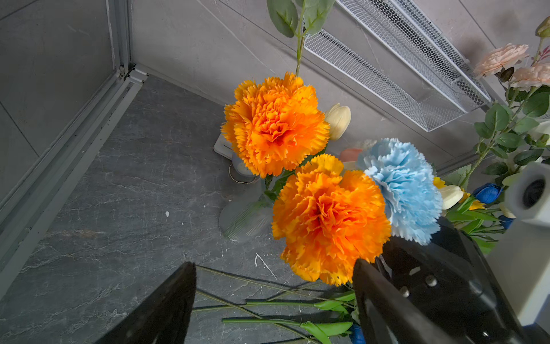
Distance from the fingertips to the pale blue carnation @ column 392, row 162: 9.9 cm.
